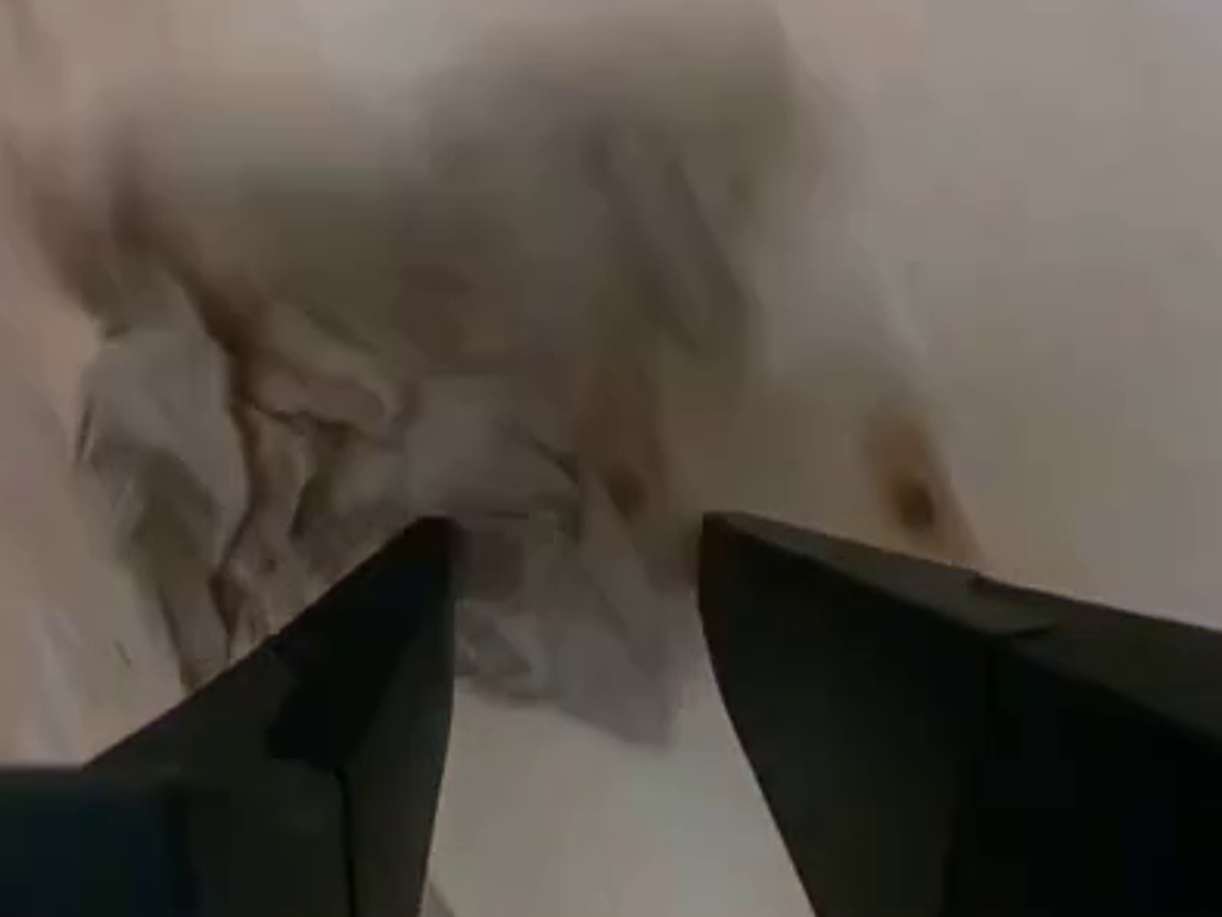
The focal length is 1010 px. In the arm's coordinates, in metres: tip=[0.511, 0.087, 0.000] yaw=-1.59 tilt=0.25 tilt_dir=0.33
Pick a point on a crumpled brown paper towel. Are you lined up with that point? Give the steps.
Crumpled brown paper towel: at (387, 464)
Where the gripper would land: (581, 551)
Offset right in the picture ≈ -0.020 m
Offset up in the picture ≈ 0.010 m
Picture right, in the arm's axes = (cos(yaw), sin(yaw)) = (cos(-1.59), sin(-1.59)) = (-0.019, -1.000)
Picture up, in the arm's axes = (-sin(yaw), cos(yaw)) = (1.000, -0.019)
Move = offset right × picture right + offset up × picture up = -0.020 × (-0.019, -1.000) + 0.010 × (1.000, -0.019) = (0.010, 0.020) m
Goal = tip + move = (0.511, 0.087) + (0.010, 0.020) = (0.521, 0.107) m
Distance to move = √(0.010² + 0.020²) = 0.022 m
Lined up (within 0.02 m)? 0.022 ≥ 0.02, so no
